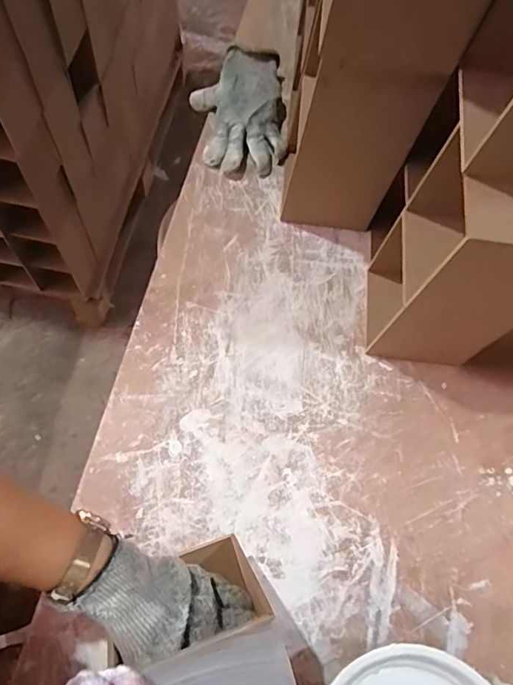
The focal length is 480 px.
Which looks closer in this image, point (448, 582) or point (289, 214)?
point (448, 582)

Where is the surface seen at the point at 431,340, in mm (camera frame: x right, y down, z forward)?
(179, 0, 505)

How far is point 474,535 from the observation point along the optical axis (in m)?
0.48

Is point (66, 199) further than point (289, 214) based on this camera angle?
Yes

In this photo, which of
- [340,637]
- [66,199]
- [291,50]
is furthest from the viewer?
[66,199]

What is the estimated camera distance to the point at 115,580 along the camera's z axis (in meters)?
0.30

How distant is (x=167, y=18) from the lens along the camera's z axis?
1344 millimetres

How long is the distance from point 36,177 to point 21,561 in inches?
29.65

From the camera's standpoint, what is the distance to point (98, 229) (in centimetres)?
114.6

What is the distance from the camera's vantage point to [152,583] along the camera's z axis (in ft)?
1.06

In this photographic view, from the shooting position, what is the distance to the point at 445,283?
40.3 cm

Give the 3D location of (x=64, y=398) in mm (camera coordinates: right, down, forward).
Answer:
(-495, 146, 1195)

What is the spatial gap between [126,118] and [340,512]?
1.12 metres

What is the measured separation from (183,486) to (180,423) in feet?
0.21

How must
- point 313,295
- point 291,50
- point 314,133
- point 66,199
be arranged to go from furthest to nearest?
point 66,199
point 291,50
point 313,295
point 314,133

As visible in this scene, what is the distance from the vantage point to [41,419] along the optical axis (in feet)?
3.81

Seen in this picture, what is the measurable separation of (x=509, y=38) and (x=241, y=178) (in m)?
0.32

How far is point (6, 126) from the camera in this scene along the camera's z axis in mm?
746

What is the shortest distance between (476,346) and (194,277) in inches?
12.40

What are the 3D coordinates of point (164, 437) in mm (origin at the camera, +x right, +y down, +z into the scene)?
(-96, 99, 484)

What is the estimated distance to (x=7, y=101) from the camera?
28.51 inches

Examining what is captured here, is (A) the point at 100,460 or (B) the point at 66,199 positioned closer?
(A) the point at 100,460

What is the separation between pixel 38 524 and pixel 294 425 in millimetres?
277
